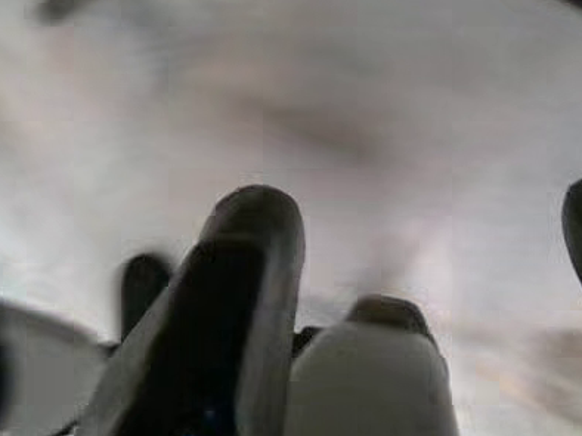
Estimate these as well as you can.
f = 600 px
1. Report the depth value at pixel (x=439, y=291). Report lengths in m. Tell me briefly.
Around 0.641 m.
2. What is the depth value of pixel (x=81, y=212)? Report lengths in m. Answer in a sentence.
I'd estimate 0.683 m.
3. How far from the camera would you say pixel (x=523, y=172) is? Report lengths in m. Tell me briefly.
Roughly 0.651 m from the viewpoint.
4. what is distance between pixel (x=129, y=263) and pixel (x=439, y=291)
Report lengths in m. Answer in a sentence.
It's about 0.336 m.
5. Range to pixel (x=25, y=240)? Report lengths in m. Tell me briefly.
About 0.687 m from the camera.
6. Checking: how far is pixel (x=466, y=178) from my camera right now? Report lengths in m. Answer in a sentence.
The camera is 0.653 m from pixel (x=466, y=178).
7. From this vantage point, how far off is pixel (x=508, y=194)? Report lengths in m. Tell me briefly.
0.646 m from the camera.
